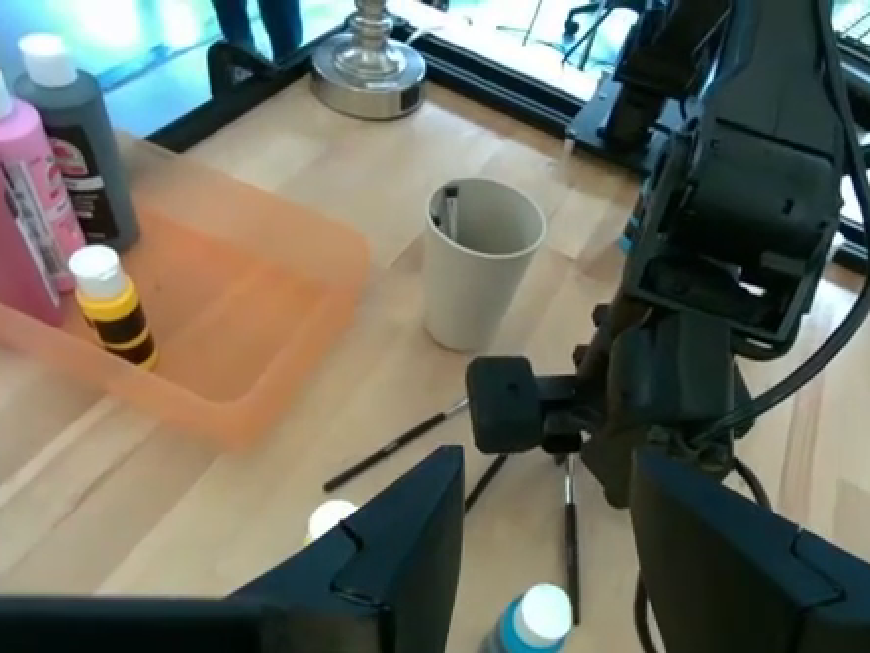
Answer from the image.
Q1. Suppose the image is rotated 180 degrees. Which of the blue bottle at 522,644 or the cup would end up nearer the bottom edge?
A1. the cup

Q2. If a background remover erased everything farther away than the nearer of the cup and the blue bottle at 522,644, would the cup be erased?
A2. yes

